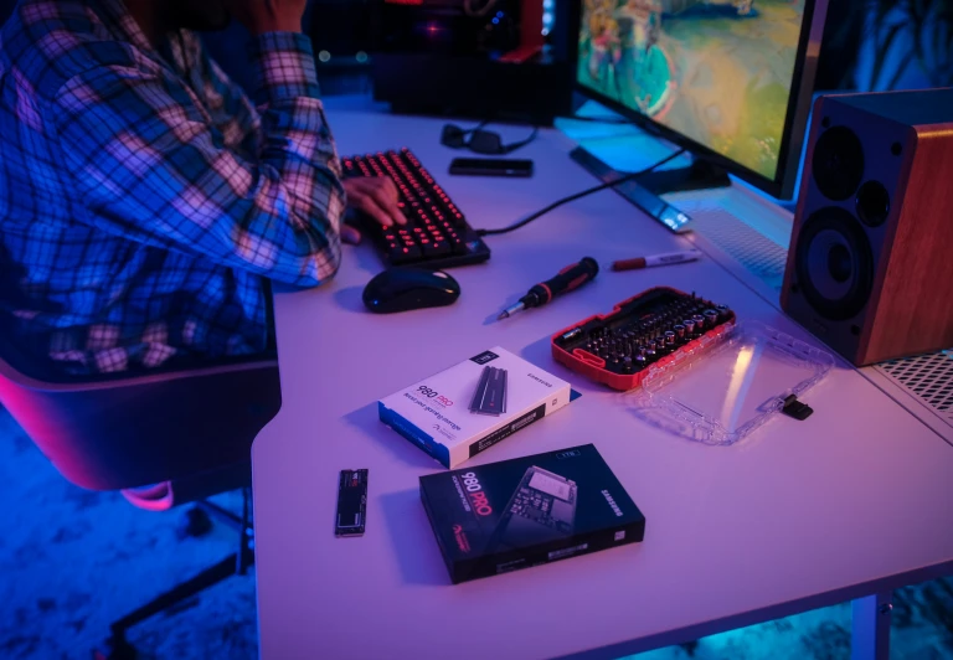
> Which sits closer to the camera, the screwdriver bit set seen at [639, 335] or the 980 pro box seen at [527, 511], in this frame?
the 980 pro box
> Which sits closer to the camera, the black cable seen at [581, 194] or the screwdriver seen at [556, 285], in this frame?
the screwdriver
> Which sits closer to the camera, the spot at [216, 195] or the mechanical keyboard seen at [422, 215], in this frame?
the spot at [216, 195]
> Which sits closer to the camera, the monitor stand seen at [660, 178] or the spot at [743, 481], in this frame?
the spot at [743, 481]
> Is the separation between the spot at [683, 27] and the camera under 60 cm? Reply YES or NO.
NO
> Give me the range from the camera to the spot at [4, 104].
97.4 cm
